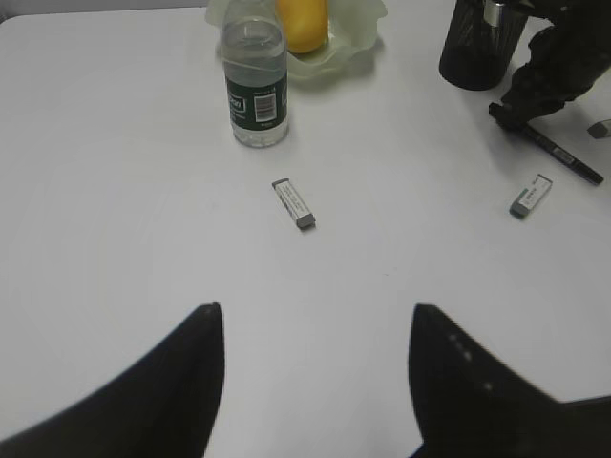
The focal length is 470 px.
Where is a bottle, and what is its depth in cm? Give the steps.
Pixel: (253, 42)
Edges: (225, 74), (286, 72)
Span in the image = √((286 − 225)² + (74 − 72)²) = 61 px
True span ≈ 5.5 cm
Depth = focal length × true span ÷ span in the image = 470 × 5.5 ÷ 61 = 42.4 cm
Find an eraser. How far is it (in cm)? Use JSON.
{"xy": [529, 197], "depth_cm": 43.8}
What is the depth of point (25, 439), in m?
0.065
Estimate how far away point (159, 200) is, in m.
0.438
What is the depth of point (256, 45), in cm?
40.4
